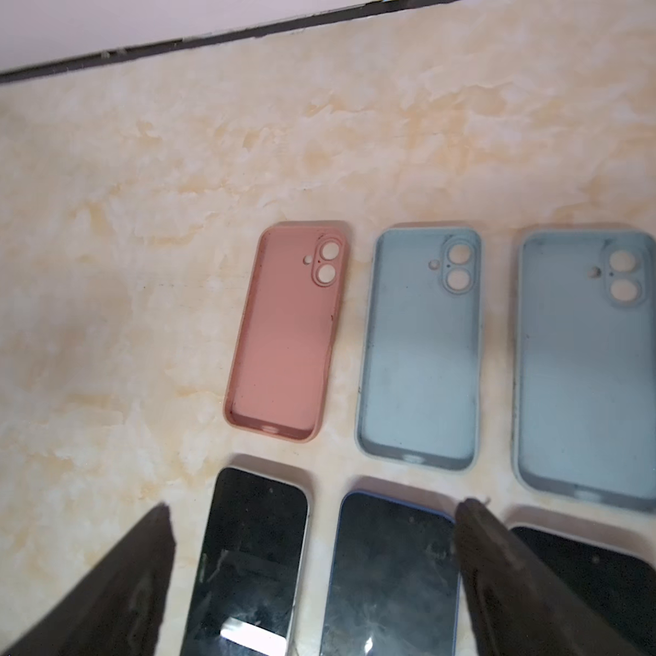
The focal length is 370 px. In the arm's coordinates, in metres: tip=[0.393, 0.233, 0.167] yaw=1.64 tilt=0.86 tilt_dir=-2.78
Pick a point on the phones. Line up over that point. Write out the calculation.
Phones: pixel (390, 573)
Spot straight below the gripper: (392, 487)
Gap right in the picture ≈ -0.003 m
Gap up in the picture ≈ -0.043 m
Picture right, in the arm's axes = (cos(yaw), sin(yaw)) = (cos(1.64), sin(1.64)) = (-0.069, 0.998)
Picture up, in the arm's axes = (-sin(yaw), cos(yaw)) = (-0.998, -0.069)
Move = gap right · picture right + gap up · picture up = -0.003 · (-0.069, 0.998) + (-0.043) · (-0.998, -0.069) = (0.043, 0.000) m
New position = tip + move = (0.393, 0.233) + (0.043, 0.000) = (0.436, 0.233) m
Length of the move = √(0.043² + 0.000²) = 0.043 m
Already lined up (within 0.02 m)? 0.043 ≥ 0.02, so no
